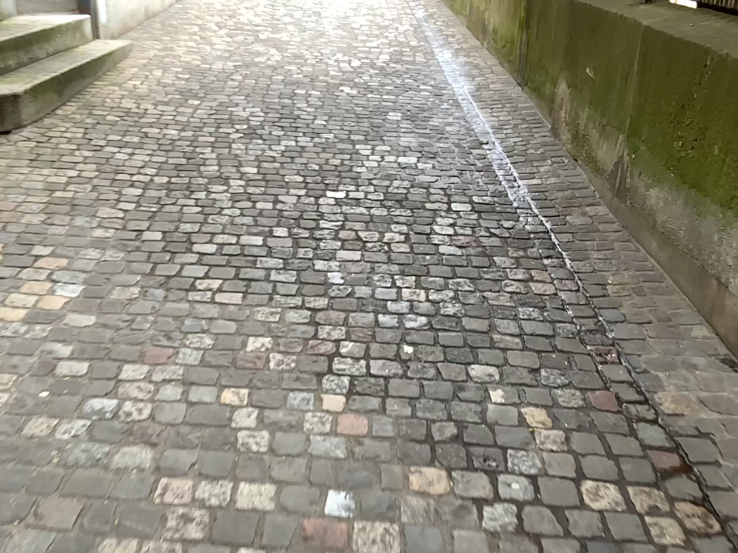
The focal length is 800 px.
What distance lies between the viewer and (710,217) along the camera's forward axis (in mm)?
2810

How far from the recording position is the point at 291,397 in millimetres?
2298

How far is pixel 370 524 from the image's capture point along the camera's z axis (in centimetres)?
186

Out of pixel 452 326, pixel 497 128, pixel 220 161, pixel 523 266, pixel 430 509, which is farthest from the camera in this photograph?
pixel 497 128

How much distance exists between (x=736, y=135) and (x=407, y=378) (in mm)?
1333

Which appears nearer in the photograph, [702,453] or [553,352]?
[702,453]

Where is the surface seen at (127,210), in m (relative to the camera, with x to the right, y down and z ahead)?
(-1.07, -0.29, 3.49)

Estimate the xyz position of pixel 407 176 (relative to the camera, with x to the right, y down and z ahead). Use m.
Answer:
(0.20, -0.52, 4.15)

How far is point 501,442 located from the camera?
85.9 inches

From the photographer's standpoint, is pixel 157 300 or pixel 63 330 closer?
pixel 63 330

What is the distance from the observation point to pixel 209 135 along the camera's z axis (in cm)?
458

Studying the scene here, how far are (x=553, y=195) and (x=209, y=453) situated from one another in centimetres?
250

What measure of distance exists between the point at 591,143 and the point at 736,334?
1757 millimetres

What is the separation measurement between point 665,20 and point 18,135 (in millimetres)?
3318

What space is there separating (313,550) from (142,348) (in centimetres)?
100

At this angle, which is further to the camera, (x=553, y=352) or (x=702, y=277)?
(x=702, y=277)

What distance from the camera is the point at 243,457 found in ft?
6.68

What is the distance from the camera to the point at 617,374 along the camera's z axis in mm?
2539

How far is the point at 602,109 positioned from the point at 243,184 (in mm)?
1799

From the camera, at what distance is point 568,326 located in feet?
9.22

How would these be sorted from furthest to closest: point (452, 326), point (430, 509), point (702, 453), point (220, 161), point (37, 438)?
point (220, 161), point (452, 326), point (702, 453), point (37, 438), point (430, 509)

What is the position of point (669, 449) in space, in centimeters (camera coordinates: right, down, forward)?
(82, 47, 220)

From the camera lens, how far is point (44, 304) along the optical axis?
8.82ft
